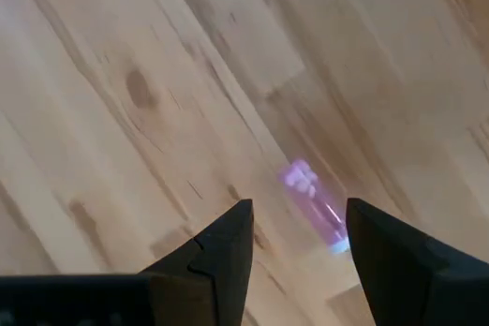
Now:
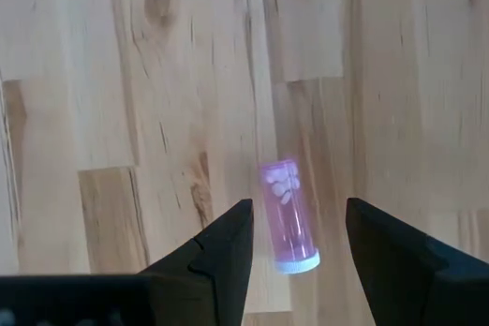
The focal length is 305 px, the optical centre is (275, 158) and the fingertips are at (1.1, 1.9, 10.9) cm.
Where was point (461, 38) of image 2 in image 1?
out of view
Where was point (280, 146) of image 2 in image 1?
[285, 151]
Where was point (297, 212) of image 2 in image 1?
[326, 198]
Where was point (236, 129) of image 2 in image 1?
[245, 154]
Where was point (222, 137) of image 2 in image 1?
[238, 166]
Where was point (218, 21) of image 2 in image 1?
[189, 80]
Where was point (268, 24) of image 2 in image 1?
[228, 62]
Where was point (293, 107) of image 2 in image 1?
[280, 114]
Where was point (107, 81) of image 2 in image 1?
[135, 170]
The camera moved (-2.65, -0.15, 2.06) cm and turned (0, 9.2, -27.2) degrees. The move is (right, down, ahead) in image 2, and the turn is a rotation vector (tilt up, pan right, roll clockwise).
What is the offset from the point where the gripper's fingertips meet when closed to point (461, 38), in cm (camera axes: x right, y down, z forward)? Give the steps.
Same point in image 1: out of view, so can't triangulate
Depth by eye ≈ 17.6 cm
Right of the camera ≈ 10.9 cm
Down from the camera ≈ -7.0 cm
Offset = (right, down, depth) - fingertips = (10.9, -7.0, 17.6) - (1.1, 1.9, 10.9) = (9.8, -8.9, 6.7) cm
If I closed now, would that point be between the fingertips? no
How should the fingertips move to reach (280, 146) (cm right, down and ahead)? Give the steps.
Same point in image 1: (285, 151)
Lens distortion: small
With the camera's turn undone = (285, 151) rotated by (0, -9.2, 27.2) degrees = (240, 145)
Shift in x = 240 - 280 = -40 px
Pixels from centre = 240 - 275 = -35 px
Depth = (focal length * move right - pixels from centre * move ahead) / shift = (305 * (-2.65) - (-35) * 2.06) / (-40) = (-808.25 - (-72.1)) / (-40) = -736.15 / (-40) = 18.4 cm
Right of the camera = (x - centre x) * depth / focal length = (280 - 275) * 18.4 / 305 = 0.3 cm
Down from the camera = (y - centre y) * depth / focal length = (146 - 158) * 18.4 / 305 = -0.7 cm
Offset = (right, down, depth) - fingertips = (0.3, -0.7, 18.4) - (1.1, 1.9, 10.9) = (-0.8, -2.6, 7.5) cm
If I closed now, would that point be between the fingertips? no
